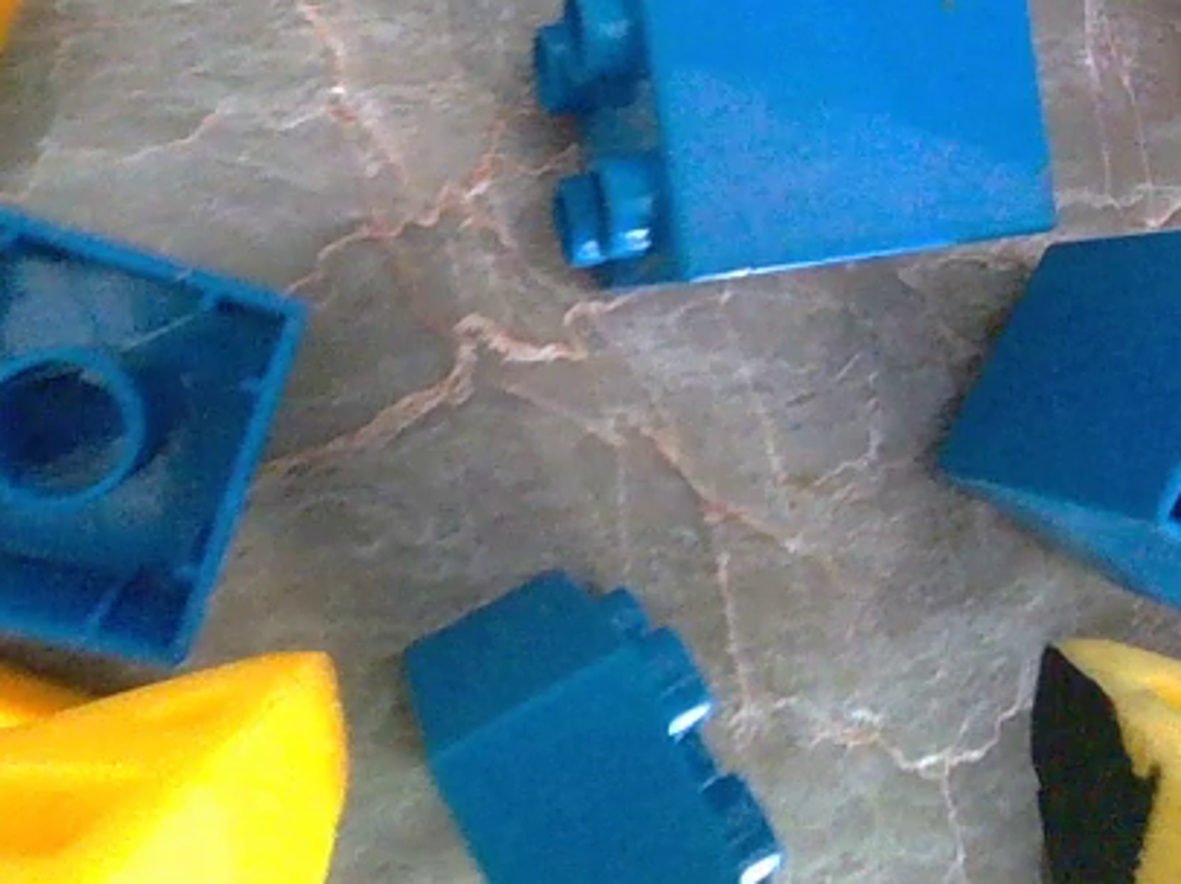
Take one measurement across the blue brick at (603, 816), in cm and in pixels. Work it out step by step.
Actual span: about 2.3 cm
Edges: (483, 873), (717, 763)
Apparent span = sqrt((717 - 483)^2 + (873 - 763)^2) = 259 px
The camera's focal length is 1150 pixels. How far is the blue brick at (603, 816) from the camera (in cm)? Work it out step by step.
Depth = focal length * actual span / apparent span = 1150 * 2.3 / 259 = 10.2 cm
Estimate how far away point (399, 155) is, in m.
0.12
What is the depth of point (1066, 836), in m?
0.09
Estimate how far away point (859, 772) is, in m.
0.14
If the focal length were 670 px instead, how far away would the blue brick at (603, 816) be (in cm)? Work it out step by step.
Depth = focal length * actual span / apparent span = 670 * 2.3 / 259 = 5.9 cm
